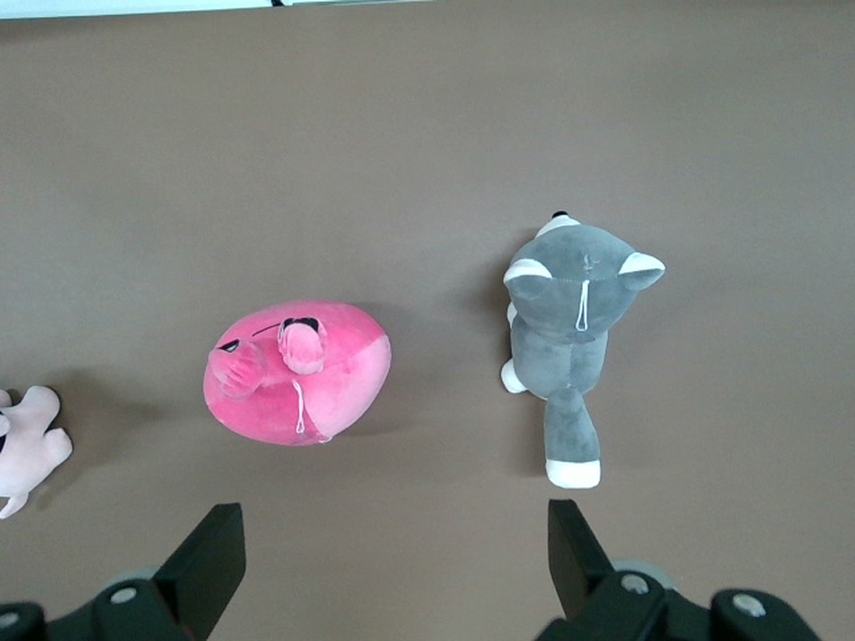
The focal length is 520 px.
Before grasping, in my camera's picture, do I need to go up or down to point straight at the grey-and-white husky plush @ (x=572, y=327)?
Up

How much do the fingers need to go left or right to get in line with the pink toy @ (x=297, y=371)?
10.0 cm to the left

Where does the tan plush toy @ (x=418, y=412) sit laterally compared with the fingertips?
This image doesn't seem to have a tan plush toy in it.

